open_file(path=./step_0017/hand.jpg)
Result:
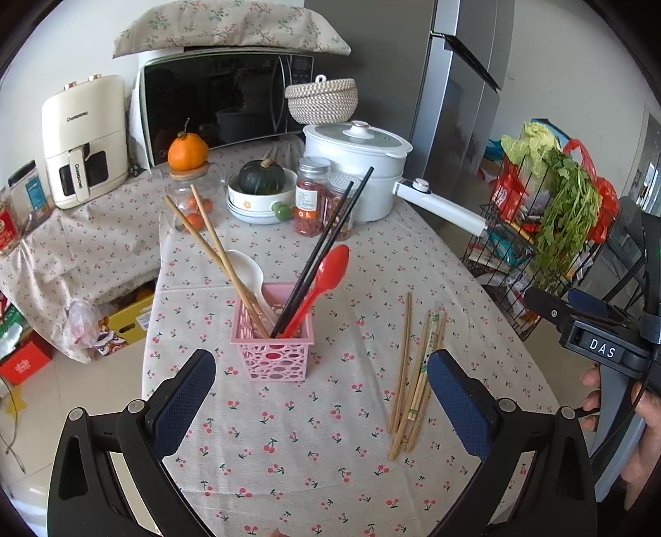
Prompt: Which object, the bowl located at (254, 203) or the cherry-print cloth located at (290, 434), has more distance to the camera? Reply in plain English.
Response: It's the bowl.

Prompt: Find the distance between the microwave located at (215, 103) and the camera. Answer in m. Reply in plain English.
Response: I'd say 0.45 meters.

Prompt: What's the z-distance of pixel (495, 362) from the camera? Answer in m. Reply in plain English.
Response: I'd estimate 0.32 meters.

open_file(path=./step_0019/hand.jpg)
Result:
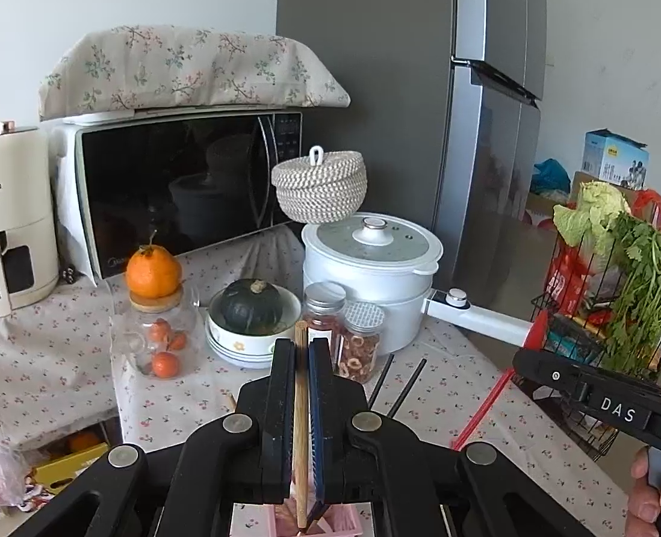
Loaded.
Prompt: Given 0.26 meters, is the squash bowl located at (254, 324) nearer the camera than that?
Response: no

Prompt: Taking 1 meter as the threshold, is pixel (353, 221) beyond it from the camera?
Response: no

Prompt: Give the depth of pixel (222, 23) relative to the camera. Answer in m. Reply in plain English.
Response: Pixel (222, 23) sits about 0.81 meters away.

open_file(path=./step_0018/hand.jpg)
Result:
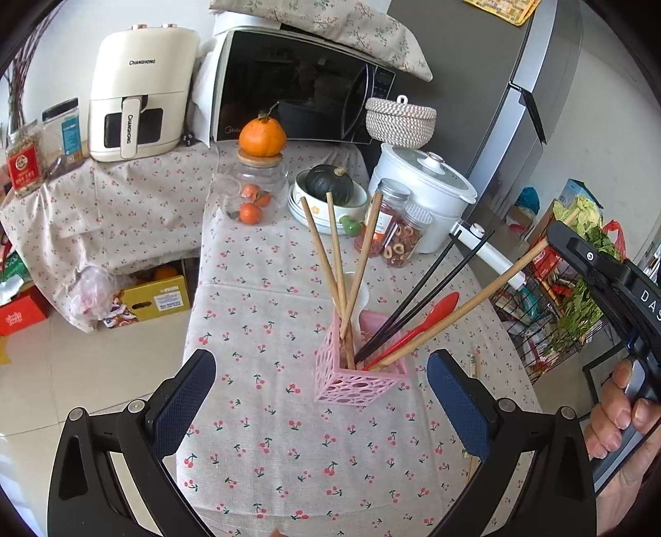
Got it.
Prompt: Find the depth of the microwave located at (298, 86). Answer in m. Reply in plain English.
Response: The microwave located at (298, 86) sits about 0.43 meters away.

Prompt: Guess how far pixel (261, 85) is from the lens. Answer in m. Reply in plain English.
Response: Its depth is about 0.39 meters.

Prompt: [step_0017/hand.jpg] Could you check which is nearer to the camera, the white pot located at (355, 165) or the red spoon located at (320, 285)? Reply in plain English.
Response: The red spoon is the nearer one.

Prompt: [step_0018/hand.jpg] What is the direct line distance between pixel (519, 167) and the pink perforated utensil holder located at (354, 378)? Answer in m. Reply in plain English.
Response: approx 1.10 meters

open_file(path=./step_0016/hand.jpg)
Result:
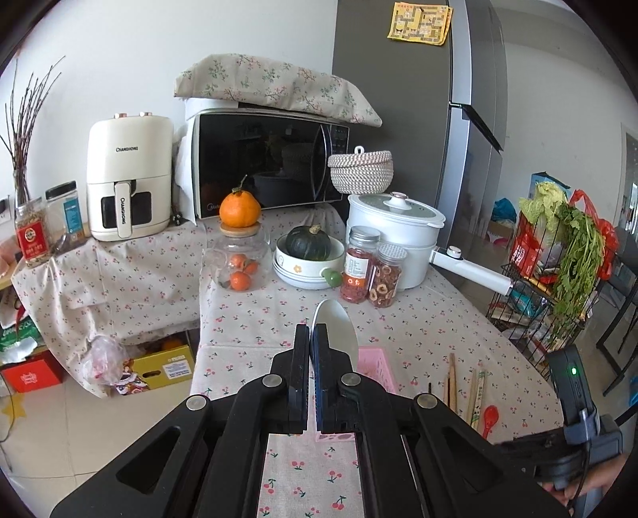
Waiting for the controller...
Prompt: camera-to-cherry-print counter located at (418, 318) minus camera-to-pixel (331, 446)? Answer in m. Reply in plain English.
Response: 0.23 meters behind.

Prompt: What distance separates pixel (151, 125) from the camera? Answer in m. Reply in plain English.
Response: Around 0.39 meters.

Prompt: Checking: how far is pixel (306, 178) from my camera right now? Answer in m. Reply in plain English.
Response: Roughly 0.67 meters.

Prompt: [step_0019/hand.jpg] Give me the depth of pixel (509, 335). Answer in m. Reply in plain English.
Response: Maybe 0.54 meters.

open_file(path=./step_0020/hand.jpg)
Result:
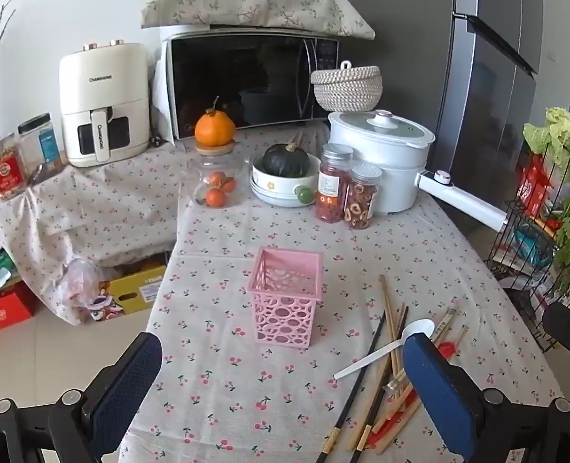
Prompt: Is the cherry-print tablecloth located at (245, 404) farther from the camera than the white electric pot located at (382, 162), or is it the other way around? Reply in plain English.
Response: That's the white electric pot.

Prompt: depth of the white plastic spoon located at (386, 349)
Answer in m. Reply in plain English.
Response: Estimated at 0.32 meters.

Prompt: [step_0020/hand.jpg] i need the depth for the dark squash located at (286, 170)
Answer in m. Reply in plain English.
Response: I'd say 0.58 meters.

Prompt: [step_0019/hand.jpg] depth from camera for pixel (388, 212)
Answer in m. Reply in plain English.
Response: 0.88 meters or so.

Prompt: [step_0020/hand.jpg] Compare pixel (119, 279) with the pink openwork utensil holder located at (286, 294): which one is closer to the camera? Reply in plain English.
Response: The pink openwork utensil holder located at (286, 294).

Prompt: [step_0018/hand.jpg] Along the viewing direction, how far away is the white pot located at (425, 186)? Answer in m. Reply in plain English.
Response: 0.42 meters from the camera.

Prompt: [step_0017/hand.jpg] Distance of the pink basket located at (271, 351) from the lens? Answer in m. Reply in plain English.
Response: Roughly 0.24 meters.

